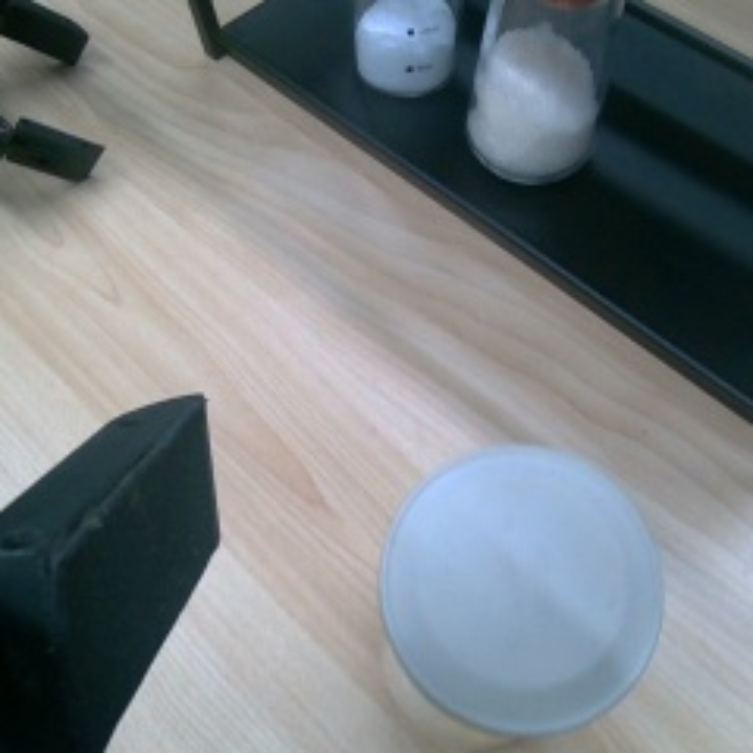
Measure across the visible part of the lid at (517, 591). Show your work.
Actual size ~ 5.8 cm
Edges: (381, 591), (663, 591)
Size in the image = 663 - 381 = 282 px
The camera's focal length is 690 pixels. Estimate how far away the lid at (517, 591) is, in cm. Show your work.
Depth = focal length * actual size / size in the image = 690 * 5.8 / 282 = 14.2 cm
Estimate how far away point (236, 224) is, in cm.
35.8
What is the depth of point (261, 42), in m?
0.412
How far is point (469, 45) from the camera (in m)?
0.415
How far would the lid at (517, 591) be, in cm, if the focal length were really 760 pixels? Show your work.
Depth = focal length * actual size / size in the image = 760 * 5.8 / 282 = 15.6 cm
